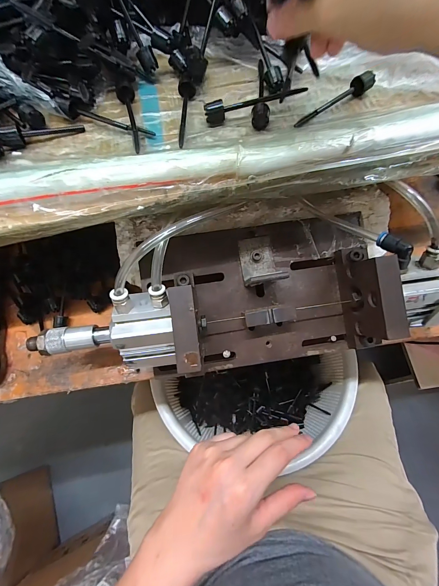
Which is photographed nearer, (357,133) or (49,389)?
(357,133)

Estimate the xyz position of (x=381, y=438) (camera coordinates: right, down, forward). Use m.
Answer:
(0.263, 0.237, 0.444)

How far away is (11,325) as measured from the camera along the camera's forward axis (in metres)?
0.324

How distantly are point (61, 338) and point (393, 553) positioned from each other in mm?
476

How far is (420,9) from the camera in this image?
0.119 metres

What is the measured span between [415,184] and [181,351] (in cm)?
40.9

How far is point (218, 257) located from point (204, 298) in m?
0.047

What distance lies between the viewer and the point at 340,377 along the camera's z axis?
497 millimetres

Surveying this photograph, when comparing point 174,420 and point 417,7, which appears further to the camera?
point 174,420

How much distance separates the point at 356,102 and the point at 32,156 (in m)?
0.282

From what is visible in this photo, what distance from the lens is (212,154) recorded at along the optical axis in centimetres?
19.9

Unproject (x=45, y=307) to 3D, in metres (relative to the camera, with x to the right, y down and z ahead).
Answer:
(-0.209, 0.017, 0.328)

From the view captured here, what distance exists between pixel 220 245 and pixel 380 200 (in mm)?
196

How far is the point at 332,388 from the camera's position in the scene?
19.98 inches

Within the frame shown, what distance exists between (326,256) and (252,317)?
0.113 metres

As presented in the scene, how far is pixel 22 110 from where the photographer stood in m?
0.220

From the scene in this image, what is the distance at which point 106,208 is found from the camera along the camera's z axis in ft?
0.675

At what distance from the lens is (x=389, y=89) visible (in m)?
0.247

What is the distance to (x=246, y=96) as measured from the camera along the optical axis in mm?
250

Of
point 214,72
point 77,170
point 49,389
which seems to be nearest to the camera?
point 77,170

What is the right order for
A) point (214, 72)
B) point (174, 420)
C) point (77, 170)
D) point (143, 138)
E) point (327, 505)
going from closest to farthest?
point (77, 170) < point (143, 138) < point (214, 72) < point (327, 505) < point (174, 420)

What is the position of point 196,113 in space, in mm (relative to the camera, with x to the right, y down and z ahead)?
(-21, -160, 244)
